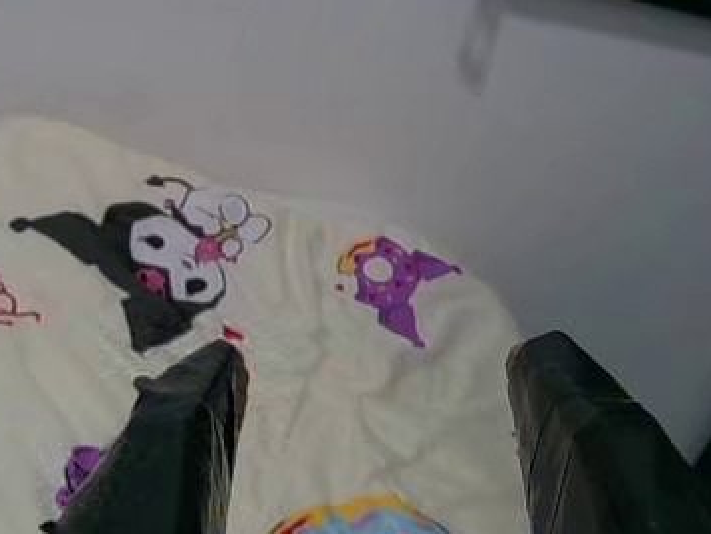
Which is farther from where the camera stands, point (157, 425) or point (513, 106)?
point (513, 106)

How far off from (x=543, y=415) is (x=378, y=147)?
0.829 m

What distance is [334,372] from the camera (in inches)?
26.67

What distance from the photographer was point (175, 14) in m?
0.824

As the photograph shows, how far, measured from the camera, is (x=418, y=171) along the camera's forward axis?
0.925 metres

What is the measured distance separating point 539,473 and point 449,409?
0.606m

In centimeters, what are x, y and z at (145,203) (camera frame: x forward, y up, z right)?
(77.0, 6.1, -20.4)

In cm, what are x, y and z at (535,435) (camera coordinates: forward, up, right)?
(9.6, -2.0, 2.1)

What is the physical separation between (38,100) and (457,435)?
1.845ft

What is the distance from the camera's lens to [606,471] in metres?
0.077

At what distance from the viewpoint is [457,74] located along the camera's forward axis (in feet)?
2.886

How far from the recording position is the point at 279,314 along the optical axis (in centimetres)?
71.2

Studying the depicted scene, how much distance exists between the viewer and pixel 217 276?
2.374 feet

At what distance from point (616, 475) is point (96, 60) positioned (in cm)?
85.1

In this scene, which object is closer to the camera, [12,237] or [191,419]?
[191,419]

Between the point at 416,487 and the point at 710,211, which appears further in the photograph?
the point at 710,211

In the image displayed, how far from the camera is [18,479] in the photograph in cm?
48.5
